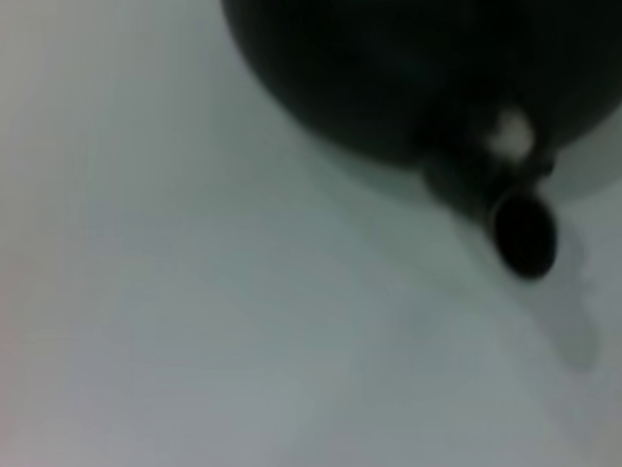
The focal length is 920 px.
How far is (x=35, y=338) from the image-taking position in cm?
25.4

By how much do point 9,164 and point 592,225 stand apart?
0.556ft

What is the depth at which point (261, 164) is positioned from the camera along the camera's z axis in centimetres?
27.1

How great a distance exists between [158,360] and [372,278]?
0.062 m

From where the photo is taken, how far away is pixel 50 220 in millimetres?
266

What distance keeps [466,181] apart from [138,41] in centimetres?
13.2

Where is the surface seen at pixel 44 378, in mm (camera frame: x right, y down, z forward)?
(-70, 38, 250)

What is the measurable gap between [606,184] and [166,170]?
0.425 ft

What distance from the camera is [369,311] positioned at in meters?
0.255

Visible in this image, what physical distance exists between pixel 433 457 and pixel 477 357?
0.097ft

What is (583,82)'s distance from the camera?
8.71 inches

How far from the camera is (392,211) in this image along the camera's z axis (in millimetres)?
266

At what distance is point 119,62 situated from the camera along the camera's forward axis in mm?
284

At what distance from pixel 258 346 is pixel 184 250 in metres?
0.035

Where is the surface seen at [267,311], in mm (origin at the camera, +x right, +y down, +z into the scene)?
(-12, 22, 256)

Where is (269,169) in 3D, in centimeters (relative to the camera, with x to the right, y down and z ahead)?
(-1.2, -1.9, 27.1)

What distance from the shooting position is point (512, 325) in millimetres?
253

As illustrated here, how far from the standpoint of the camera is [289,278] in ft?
0.849
